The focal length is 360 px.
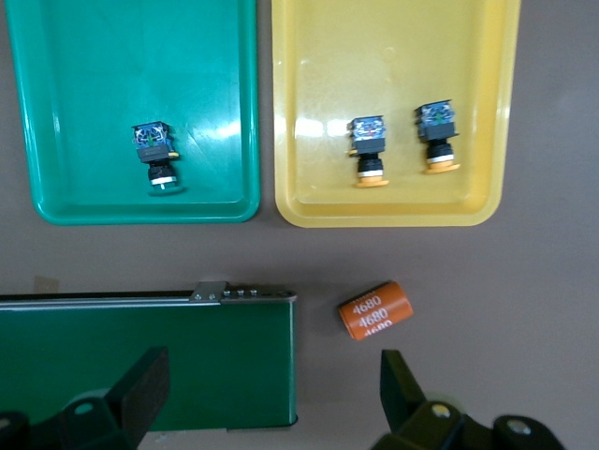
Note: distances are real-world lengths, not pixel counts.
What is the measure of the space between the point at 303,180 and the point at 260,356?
0.681 feet

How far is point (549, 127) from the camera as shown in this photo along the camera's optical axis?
1.443ft

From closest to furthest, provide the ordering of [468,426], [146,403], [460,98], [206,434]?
[468,426] < [146,403] < [460,98] < [206,434]

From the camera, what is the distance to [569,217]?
0.462 m

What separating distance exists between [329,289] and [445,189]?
0.190 metres

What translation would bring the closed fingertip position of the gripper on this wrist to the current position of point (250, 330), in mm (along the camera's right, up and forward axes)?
(-45, -53, 229)

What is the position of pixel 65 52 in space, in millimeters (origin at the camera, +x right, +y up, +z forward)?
(-263, 194, 398)

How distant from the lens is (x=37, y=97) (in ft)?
1.287

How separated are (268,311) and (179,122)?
239 millimetres

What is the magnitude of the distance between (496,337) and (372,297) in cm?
19.4

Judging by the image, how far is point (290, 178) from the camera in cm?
42.1

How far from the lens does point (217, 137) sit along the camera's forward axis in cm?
42.3

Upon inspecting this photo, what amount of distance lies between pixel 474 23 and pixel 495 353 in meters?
0.419

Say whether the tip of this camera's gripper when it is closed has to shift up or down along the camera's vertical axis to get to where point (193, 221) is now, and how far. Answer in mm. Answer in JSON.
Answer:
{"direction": "up", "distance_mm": 65}

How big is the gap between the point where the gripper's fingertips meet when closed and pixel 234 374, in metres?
0.266

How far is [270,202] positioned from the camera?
440 mm

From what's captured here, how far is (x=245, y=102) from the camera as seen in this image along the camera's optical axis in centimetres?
40.4

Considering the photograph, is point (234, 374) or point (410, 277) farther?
point (410, 277)

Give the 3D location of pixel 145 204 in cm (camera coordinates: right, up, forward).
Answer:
(-18.6, 2.6, 42.9)

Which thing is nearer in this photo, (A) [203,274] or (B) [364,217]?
(B) [364,217]

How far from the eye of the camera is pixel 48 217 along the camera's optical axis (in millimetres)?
404

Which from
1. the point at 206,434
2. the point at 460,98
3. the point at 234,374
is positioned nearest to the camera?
the point at 234,374

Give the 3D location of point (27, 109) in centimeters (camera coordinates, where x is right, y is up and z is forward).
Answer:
(-29.5, 12.6, 38.6)

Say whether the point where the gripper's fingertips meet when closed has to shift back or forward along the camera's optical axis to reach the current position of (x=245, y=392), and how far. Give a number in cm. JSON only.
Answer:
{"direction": "forward", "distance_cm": 24.0}

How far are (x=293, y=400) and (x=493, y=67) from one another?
1.452 feet

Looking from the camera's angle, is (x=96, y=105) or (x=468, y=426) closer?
(x=468, y=426)

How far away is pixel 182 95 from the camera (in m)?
0.412
